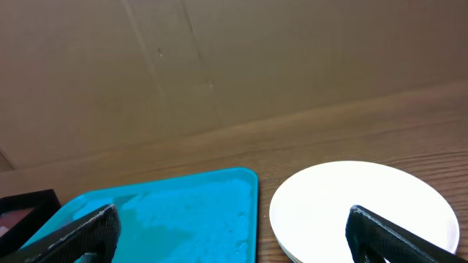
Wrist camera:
Operator: Ignoring left-right and up-down, how far ahead of the fingers along the gripper's axis is the white plate @ (316, 196)? Roughly is fine. Say it as you would aloud.
Robot: Nineteen centimetres
Operator: Sideways distance, fingertips to the white plate @ (316, 196)? Roughly is fine. Say it as you would aloud.
Robot: Right by twelve centimetres
